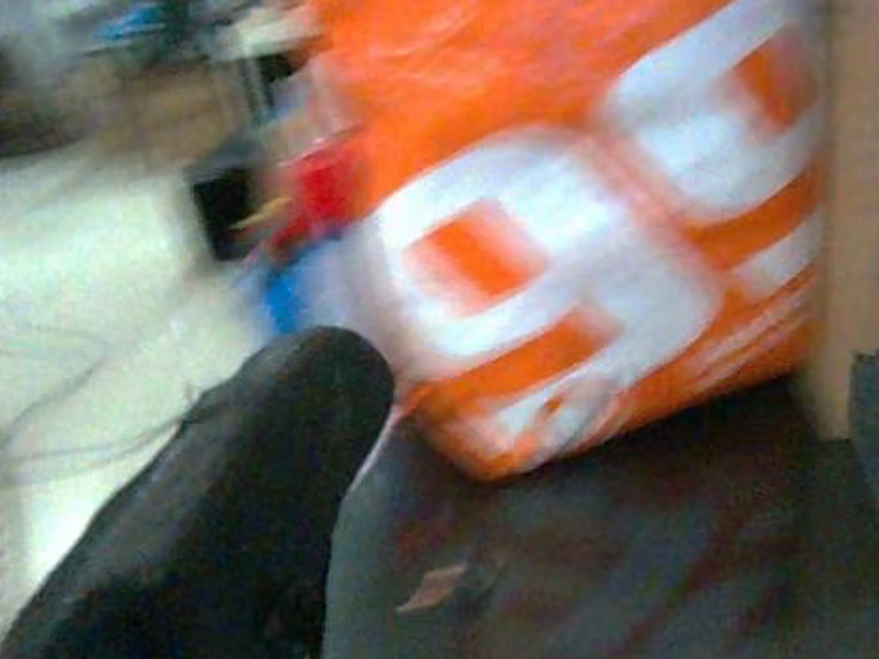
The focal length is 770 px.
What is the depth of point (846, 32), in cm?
45.2
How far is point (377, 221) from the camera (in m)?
0.47
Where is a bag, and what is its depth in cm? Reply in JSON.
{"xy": [584, 96], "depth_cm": 42.6}
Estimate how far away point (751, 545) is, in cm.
43.7
